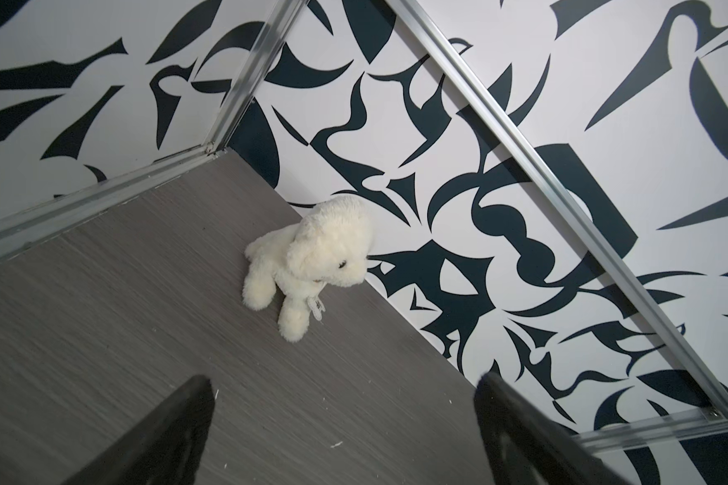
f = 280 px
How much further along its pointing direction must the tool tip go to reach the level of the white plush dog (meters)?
0.214m.
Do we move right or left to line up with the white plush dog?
Left.
